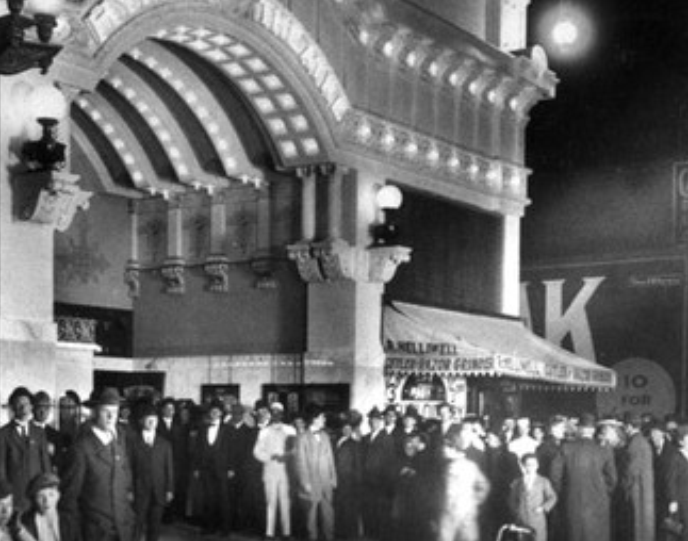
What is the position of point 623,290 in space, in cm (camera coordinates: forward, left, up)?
(3566, -762, -54)

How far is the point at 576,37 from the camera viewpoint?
74.3 feet

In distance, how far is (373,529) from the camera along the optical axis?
18.5 m

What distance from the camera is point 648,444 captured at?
1639 centimetres

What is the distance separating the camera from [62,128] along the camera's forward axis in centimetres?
1556

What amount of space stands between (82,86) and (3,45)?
8552 millimetres

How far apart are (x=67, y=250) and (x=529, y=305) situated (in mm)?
18376

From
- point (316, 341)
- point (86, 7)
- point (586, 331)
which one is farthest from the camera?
point (586, 331)

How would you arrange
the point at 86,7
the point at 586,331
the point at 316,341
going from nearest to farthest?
the point at 86,7
the point at 316,341
the point at 586,331

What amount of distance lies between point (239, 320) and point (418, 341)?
3.11 m

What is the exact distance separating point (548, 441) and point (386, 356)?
251 inches

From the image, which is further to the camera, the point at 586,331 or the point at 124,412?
the point at 586,331

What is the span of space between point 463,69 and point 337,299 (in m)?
5.86

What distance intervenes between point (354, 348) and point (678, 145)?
769 inches

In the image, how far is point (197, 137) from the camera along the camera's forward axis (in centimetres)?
2203

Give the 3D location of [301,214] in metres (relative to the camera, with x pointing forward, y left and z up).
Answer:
(21.55, 0.71, 0.95)

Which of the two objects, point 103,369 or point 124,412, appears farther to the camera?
point 103,369

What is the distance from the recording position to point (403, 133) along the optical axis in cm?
2286

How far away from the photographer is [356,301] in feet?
69.6

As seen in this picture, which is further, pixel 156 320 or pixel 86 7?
pixel 156 320

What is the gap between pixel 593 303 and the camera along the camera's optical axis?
3596cm

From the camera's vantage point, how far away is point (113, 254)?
22.6 metres

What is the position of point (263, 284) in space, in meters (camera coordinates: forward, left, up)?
(21.98, 1.38, -0.23)
